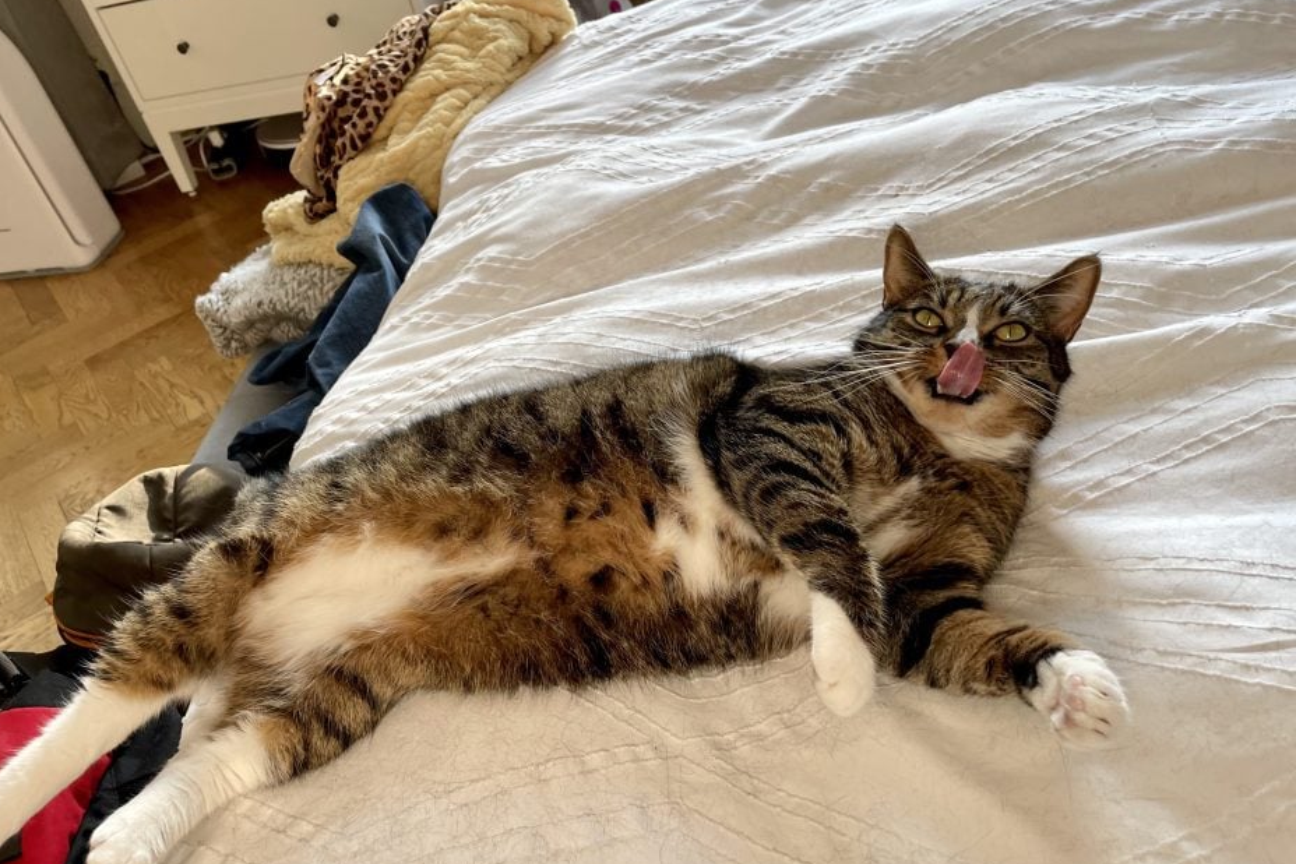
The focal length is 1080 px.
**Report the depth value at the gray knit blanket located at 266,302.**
approx. 158.3 centimetres

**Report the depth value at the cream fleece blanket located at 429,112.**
approx. 151.9 centimetres

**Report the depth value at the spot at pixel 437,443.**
approx. 105.1 centimetres

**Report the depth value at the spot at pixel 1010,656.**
approx. 81.4 centimetres

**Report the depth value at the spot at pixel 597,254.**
approx. 118.9 centimetres

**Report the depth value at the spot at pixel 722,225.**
approx. 118.7 centimetres

